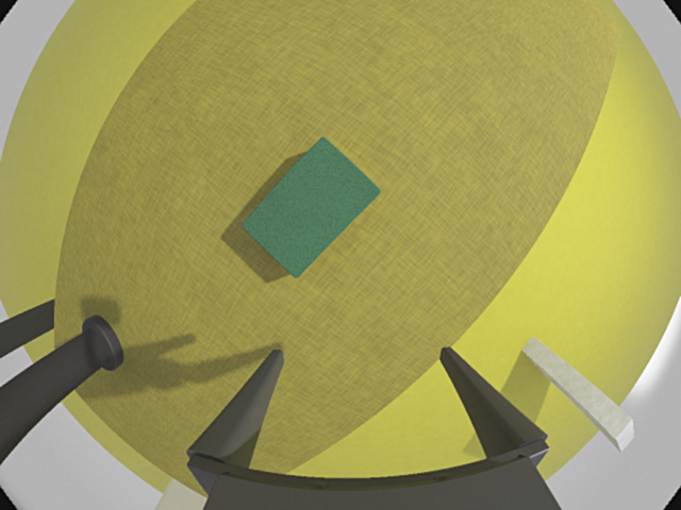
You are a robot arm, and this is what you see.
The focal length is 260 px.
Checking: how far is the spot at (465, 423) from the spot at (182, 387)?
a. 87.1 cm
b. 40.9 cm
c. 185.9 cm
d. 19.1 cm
c.
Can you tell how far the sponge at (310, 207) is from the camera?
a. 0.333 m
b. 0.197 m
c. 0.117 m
b.
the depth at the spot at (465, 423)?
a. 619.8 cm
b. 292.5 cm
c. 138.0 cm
c.
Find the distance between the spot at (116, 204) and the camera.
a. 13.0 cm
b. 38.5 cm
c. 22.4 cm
c.
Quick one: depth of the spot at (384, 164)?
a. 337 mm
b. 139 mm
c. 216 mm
c.
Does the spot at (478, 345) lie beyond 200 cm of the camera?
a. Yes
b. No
b.
